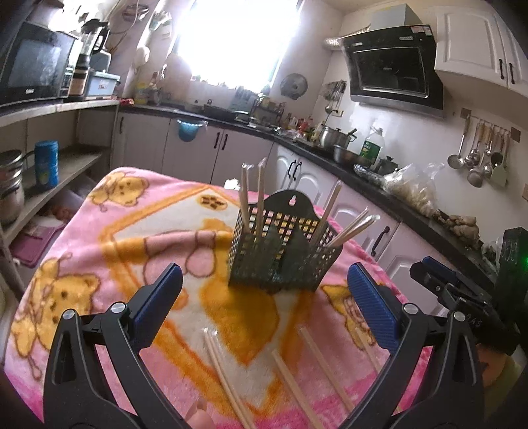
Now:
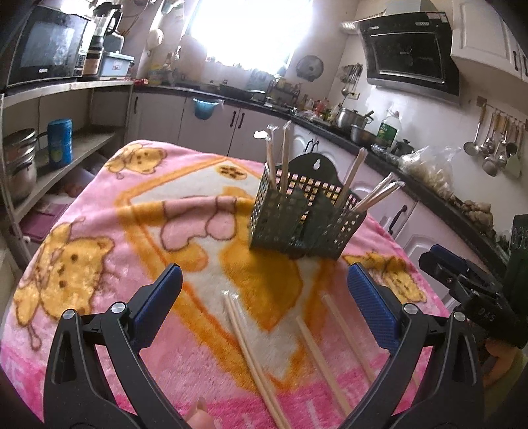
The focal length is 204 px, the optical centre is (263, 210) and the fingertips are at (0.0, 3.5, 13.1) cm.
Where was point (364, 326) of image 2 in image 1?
[341, 355]
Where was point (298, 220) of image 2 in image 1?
[274, 258]
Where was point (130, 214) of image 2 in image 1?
[114, 252]
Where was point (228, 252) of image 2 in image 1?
[207, 290]
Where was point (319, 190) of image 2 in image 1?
[296, 225]
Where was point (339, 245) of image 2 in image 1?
[316, 277]
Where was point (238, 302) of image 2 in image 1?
[217, 338]
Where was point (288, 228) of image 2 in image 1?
[264, 265]
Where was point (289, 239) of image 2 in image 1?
[267, 274]
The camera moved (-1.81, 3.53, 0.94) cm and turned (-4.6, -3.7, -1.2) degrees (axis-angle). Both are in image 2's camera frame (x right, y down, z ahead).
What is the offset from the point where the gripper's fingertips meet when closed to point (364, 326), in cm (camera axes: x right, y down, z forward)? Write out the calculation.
In image 1: (341, 355)
Lens distortion: too large to triangulate
Estimated depth ≈ 23.7 cm
Right of the camera ≈ 14.9 cm
Down from the camera ≈ 17.1 cm
From the fingertips = (right, down, depth) - fingertips = (14.9, 17.1, 23.7) - (0.0, 3.5, 13.1) = (14.9, 13.6, 10.6) cm
Between the fingers? no
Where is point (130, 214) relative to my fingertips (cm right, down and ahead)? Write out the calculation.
In image 1: (114, 252)
Lens distortion: too large to triangulate
Estimated depth ≈ 28.1 cm
Right of the camera ≈ -21.6 cm
Down from the camera ≈ 0.7 cm
From the fingertips = (right, down, depth) - fingertips = (-21.6, 0.7, 28.1) - (0.0, 3.5, 13.1) = (-21.6, -2.8, 15.0) cm
Between the fingers? no
